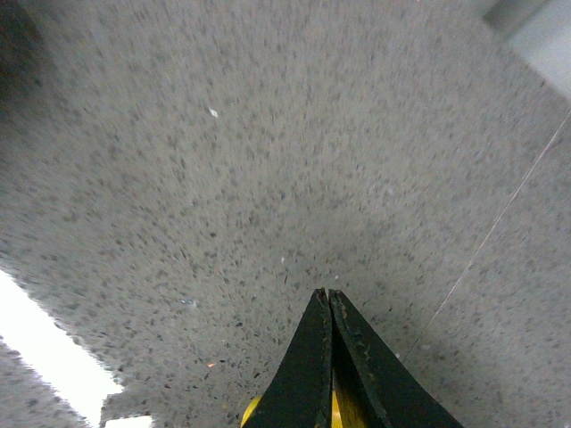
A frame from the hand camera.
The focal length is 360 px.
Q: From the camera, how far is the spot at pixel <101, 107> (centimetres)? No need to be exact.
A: about 18cm
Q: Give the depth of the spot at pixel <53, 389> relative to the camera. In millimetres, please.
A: about 140mm
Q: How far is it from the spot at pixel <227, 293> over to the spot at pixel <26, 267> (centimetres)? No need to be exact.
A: about 9cm
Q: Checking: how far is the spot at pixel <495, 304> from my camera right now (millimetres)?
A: about 190mm
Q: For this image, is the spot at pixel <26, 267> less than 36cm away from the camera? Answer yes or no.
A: yes
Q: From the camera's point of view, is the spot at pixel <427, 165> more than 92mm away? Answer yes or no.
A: yes
